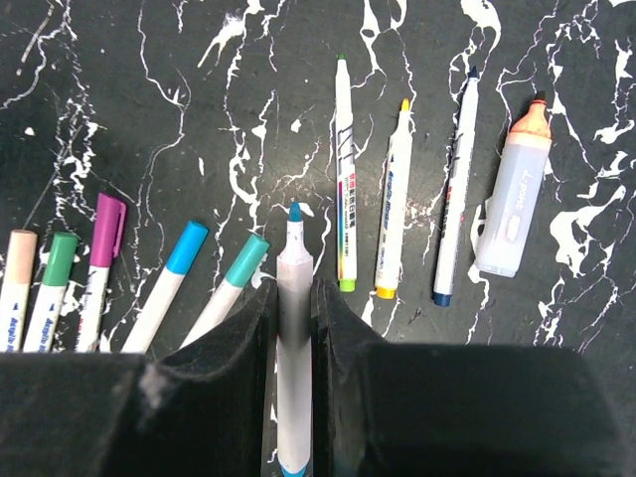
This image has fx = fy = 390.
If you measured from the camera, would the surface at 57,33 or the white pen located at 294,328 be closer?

white pen located at 294,328

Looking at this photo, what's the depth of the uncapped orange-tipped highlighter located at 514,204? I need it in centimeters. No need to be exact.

21

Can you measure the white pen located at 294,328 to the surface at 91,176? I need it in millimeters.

166

